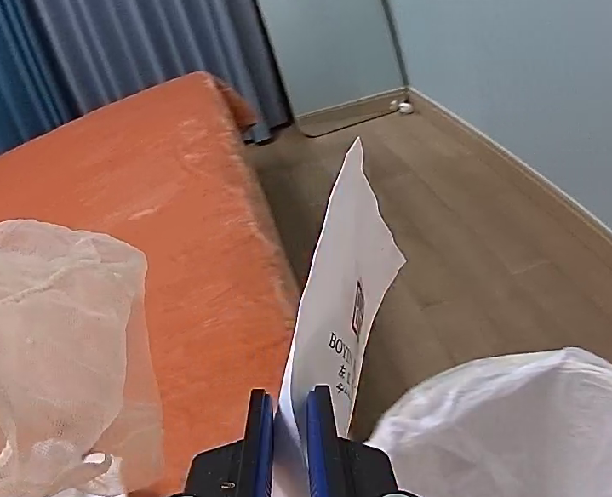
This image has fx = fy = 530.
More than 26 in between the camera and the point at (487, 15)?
Yes.
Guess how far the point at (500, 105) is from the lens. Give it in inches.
54.9
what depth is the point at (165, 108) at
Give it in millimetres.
1303
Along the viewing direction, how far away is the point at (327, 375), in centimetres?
12.4
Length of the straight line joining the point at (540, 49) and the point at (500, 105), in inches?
12.7
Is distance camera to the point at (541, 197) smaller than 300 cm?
Yes.
